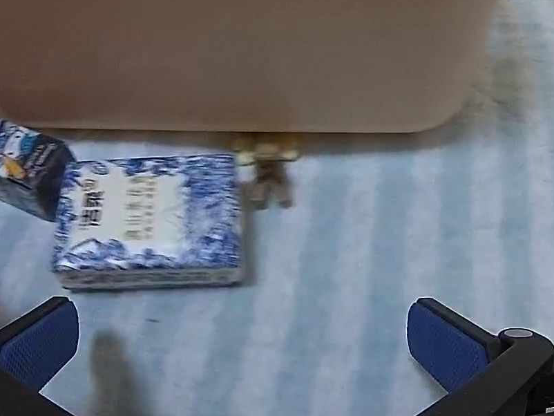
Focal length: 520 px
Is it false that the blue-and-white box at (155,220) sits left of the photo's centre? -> no
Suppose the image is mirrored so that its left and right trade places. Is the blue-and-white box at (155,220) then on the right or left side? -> right
